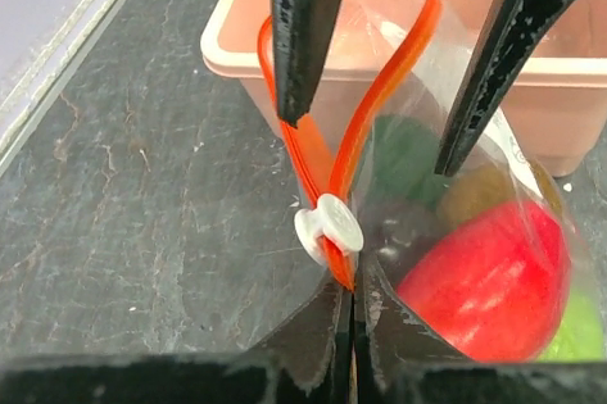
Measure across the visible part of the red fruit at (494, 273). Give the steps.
Physical size ≈ 6.0 cm
Edge pixels: (451, 233), (555, 330)
Apparent size = √((555 − 451)² + (330 − 233)²) = 142 px
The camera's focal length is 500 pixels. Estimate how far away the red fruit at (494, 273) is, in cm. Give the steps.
Depth = focal length × physical size / apparent size = 500 × 6.0 / 142 = 21.1 cm
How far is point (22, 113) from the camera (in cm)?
55.9
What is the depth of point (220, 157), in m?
0.477
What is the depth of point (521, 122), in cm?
33.3
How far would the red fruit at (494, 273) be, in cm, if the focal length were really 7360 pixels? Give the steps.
Depth = focal length × physical size / apparent size = 7360 × 6.0 / 142 = 311.0 cm
